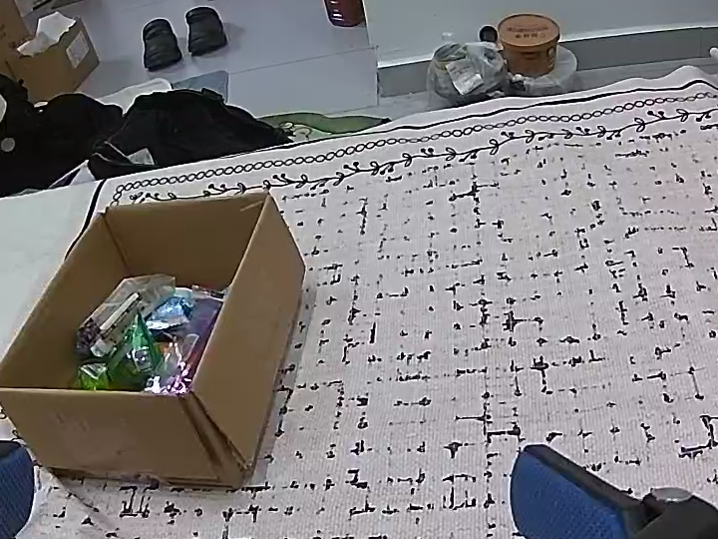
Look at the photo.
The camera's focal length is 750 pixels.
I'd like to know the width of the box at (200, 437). around 192 millimeters
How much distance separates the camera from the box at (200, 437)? around 436 millimeters
